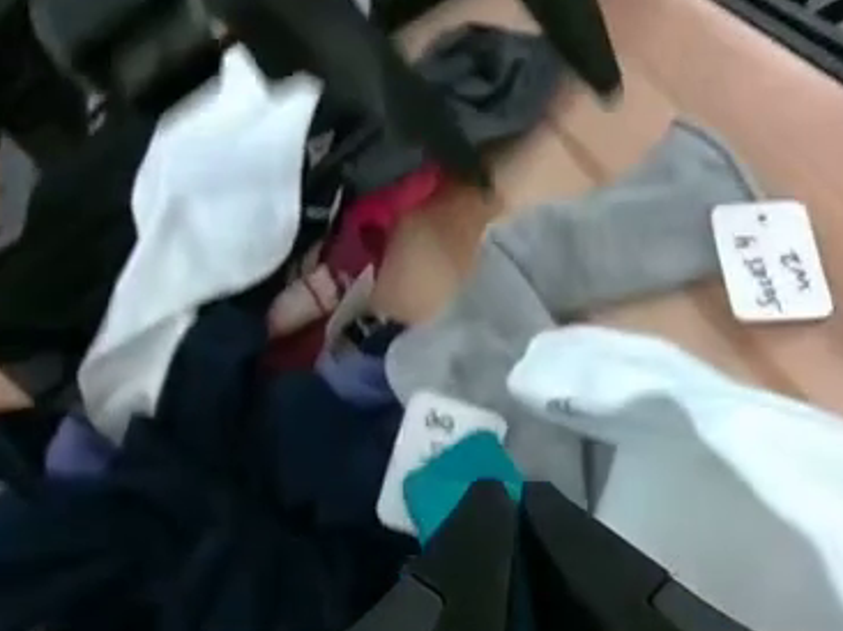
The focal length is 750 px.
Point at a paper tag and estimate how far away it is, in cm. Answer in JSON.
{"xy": [758, 229], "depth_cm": 27.0}
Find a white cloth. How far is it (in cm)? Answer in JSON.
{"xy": [217, 185], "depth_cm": 30.1}
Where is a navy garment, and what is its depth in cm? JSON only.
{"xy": [217, 553], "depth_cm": 23.2}
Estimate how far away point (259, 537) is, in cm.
24.0
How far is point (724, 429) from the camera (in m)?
0.193
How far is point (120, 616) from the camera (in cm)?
24.0
